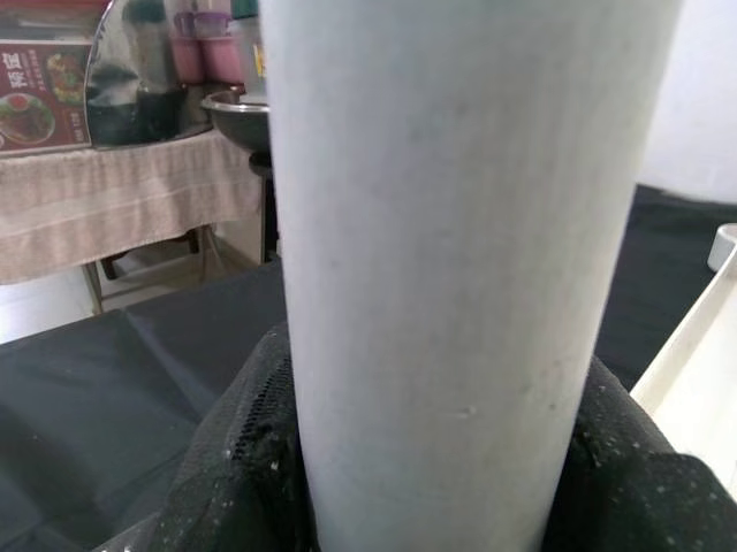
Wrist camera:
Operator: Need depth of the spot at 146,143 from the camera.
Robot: 0.789 m
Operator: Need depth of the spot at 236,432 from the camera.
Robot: 0.061 m
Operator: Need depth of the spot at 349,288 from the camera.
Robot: 0.054 m
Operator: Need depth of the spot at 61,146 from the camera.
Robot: 0.684 m
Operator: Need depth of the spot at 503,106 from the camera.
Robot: 0.044 m
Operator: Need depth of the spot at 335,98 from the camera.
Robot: 0.048 m
